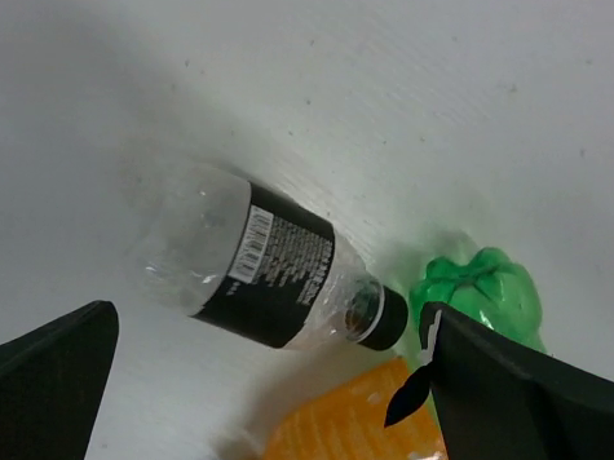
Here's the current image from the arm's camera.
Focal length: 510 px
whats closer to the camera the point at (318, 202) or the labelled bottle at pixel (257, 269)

labelled bottle at pixel (257, 269)

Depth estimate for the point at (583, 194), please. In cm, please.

29.9

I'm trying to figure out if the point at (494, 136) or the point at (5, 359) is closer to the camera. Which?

point at (5, 359)

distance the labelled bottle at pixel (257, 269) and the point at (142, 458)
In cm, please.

13.5

